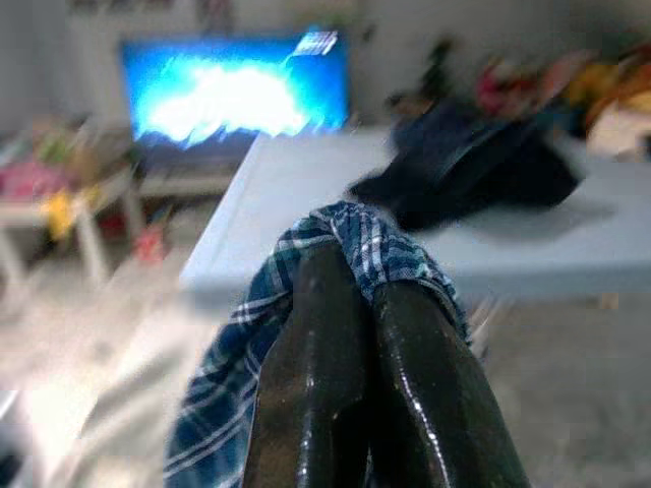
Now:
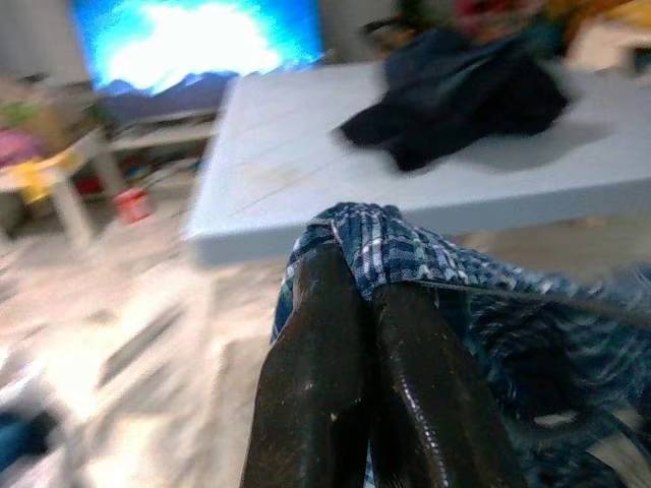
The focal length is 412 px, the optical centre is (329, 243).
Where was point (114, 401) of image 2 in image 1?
[98, 444]
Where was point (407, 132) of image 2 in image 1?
[411, 197]
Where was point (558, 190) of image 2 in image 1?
[560, 266]
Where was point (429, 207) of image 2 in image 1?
hidden
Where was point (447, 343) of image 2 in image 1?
on the gripper
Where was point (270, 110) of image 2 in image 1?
[286, 166]
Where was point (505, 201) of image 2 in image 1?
[504, 272]
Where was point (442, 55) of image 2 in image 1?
[450, 127]
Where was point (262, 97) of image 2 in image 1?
[282, 153]
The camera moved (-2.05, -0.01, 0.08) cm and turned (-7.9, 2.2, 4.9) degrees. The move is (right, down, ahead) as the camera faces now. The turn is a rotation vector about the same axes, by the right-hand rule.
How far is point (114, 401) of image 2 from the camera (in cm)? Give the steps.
Same point in image 1: (98, 444)
Lens distortion: small
Corrected for the turn = (98, 444) rotated by (7.9, -2.2, -4.9) degrees = (106, 400)
Shift in x = 106 - 114 = -8 px, too small to triangulate
Estimated depth ≈ 107.4 cm
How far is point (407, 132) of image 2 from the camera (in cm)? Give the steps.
Same point in image 1: (411, 197)
Lens distortion: small
Corrected for the turn = (411, 197) rotated by (7.9, -2.2, -4.9) degrees = (390, 132)
Shift in x = 390 - 407 = -17 px
Pixels from centre = 390 - 329 = 61 px
Depth = (focal length · move right - pixels from centre · move ahead) / shift = (412 · (-2.05) - 61 · 0.08) / (-17) = (-844.6 - 4.88) / (-17) = -849.48 / (-17) = 50.0 cm
